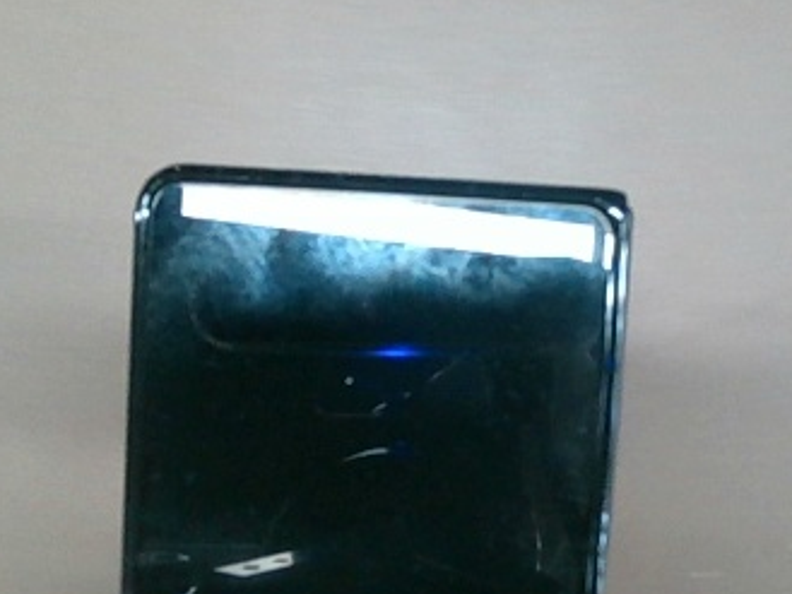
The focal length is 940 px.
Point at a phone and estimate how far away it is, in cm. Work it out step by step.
Pixel: (374, 359)
Opposite edges: (127, 549), (601, 568)
Size in pixels = √((601 - 127)² + (568 - 549)²) = 474 px
Actual size ≈ 6.9 cm
Depth = focal length × actual size / size in pixels = 940 × 6.9 / 474 = 13.7 cm
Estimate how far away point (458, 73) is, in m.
0.23
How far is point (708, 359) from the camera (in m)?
0.23
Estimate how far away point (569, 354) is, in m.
0.13
